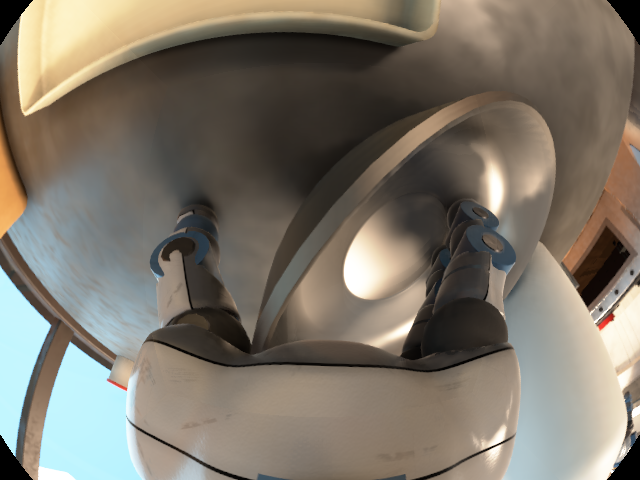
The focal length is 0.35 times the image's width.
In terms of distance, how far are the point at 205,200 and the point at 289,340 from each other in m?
0.08

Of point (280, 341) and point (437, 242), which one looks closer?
point (280, 341)

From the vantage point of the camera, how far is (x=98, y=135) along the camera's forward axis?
75 millimetres

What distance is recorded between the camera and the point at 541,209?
0.253 ft

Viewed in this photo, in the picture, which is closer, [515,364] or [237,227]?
[515,364]

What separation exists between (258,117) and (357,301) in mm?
103

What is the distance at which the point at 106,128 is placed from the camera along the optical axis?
74 millimetres

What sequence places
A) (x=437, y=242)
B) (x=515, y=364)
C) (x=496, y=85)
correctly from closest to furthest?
1. (x=515, y=364)
2. (x=496, y=85)
3. (x=437, y=242)

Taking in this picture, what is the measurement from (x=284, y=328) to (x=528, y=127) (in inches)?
4.51

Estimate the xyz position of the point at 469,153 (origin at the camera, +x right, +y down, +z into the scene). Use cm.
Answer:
(6.5, -3.8, 7.8)

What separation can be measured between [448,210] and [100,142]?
7.94 inches

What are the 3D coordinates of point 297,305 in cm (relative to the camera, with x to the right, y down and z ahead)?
(-0.9, 2.7, 8.9)

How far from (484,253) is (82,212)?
0.814 ft

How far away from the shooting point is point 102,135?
76 mm

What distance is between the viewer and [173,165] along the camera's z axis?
0.10 meters

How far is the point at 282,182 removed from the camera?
0.10 m

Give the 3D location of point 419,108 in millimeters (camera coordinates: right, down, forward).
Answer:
(44, -58, 81)

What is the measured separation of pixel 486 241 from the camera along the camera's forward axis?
0.213 feet

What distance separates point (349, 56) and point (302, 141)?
43 mm

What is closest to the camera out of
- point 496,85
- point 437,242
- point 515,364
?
point 515,364

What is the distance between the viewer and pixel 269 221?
120mm

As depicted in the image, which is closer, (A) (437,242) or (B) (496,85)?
(B) (496,85)

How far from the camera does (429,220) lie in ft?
0.35
